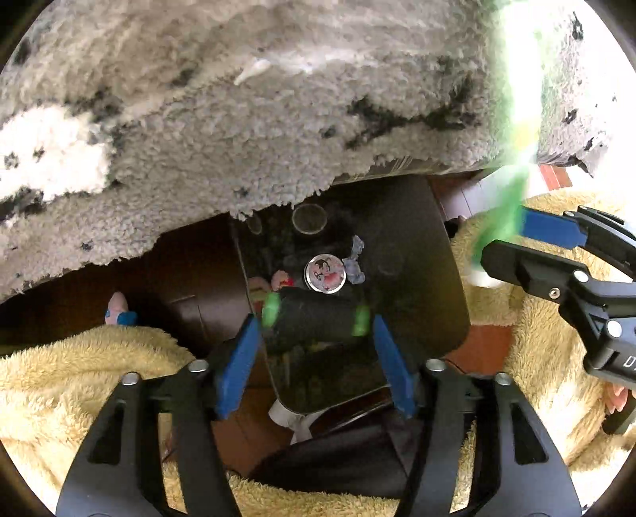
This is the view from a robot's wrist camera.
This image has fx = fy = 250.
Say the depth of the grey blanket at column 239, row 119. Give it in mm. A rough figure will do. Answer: 77 mm
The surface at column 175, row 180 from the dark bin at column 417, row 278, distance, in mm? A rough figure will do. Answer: 199 mm
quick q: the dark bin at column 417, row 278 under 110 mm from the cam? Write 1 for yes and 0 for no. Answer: 0
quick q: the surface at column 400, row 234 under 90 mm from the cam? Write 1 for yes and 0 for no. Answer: 0
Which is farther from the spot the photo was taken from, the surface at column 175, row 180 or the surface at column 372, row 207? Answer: the surface at column 372, row 207
